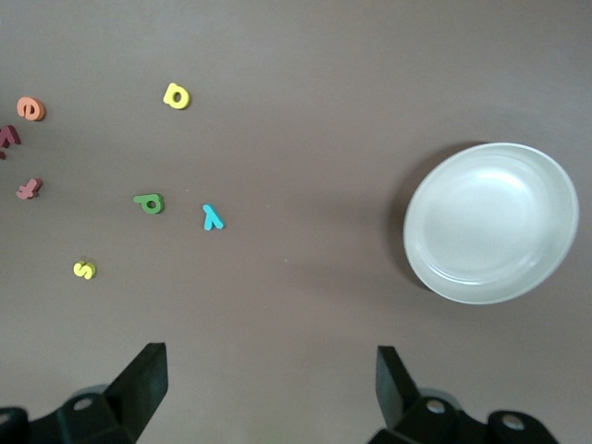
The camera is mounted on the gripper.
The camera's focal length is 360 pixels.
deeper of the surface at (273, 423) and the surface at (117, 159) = The surface at (273, 423)
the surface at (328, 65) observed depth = 39.3 cm
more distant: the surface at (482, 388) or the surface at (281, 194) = The surface at (482, 388)
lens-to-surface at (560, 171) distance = 39.3 cm
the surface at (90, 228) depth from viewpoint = 45.9 cm
